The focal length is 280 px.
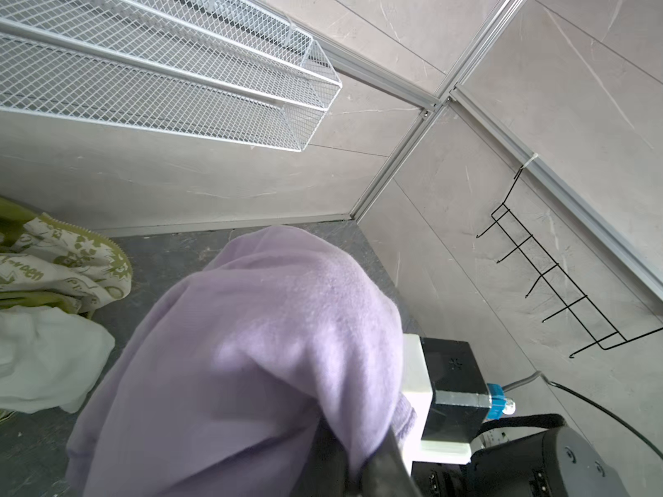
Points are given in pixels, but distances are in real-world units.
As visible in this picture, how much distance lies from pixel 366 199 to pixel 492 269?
43.4 centimetres

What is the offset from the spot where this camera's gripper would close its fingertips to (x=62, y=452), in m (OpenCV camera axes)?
(-0.327, 0.180, 0.277)

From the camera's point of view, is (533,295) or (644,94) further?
(533,295)

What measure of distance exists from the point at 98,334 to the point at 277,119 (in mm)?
409

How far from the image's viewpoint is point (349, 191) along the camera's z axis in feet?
2.870

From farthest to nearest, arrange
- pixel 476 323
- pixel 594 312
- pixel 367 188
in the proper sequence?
pixel 367 188, pixel 476 323, pixel 594 312

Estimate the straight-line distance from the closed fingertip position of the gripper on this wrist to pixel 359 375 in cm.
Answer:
2.5

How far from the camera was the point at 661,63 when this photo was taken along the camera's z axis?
42.2 centimetres

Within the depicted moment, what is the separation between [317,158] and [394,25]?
0.304 m

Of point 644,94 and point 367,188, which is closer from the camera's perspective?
point 644,94

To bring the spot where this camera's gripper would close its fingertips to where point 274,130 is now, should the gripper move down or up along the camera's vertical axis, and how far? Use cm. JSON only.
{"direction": "up", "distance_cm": 24.6}

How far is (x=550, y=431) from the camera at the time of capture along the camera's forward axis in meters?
0.145

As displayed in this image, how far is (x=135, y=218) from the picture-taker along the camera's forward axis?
580 millimetres

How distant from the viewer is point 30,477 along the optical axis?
353 millimetres

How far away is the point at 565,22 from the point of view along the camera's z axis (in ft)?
1.677

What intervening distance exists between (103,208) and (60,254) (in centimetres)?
13.9

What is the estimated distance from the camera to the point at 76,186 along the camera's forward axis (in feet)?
1.580

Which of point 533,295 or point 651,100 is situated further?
point 533,295

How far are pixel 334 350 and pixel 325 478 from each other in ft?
0.085

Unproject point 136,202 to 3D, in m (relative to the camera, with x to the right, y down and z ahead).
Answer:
(-0.361, -0.082, 0.554)

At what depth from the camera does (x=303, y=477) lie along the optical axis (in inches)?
2.55

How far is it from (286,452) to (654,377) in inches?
29.39

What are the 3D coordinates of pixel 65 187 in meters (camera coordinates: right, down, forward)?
(-0.416, -0.091, 0.476)

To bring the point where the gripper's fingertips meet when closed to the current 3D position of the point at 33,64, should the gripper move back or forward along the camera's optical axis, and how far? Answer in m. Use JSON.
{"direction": "forward", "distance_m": 0.233}

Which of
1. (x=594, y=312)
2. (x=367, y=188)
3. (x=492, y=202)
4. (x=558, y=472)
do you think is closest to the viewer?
(x=558, y=472)

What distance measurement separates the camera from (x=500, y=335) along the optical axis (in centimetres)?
67.4

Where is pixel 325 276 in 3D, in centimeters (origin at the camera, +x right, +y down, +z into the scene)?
(-0.2, 0.8, 8.9)
